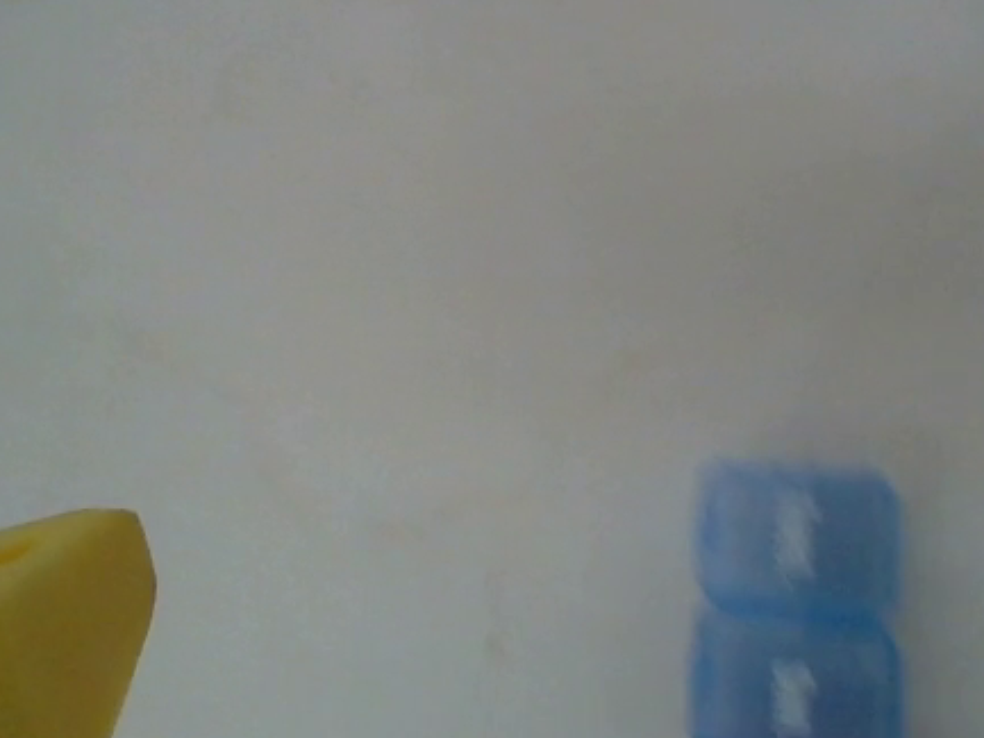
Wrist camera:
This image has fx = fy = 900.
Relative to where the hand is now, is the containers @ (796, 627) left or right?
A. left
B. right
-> B
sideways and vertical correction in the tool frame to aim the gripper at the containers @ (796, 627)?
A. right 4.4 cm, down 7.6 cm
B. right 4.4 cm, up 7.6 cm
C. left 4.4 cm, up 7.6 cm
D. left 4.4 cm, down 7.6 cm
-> A
